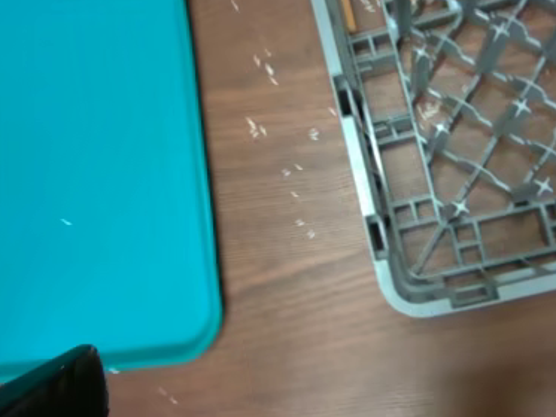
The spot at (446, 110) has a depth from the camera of 385 millimeters.
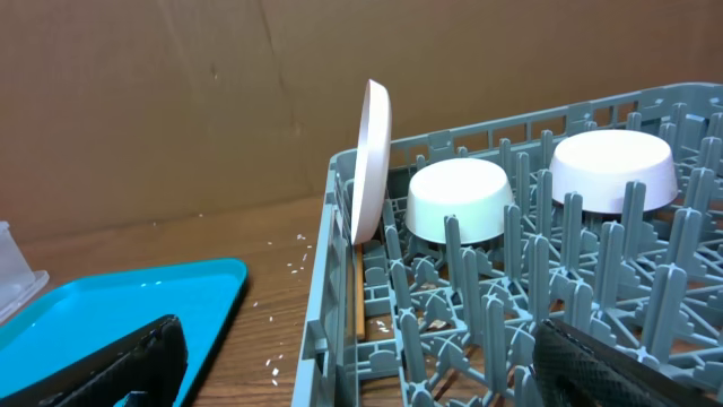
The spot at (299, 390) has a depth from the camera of 180 millimeters.
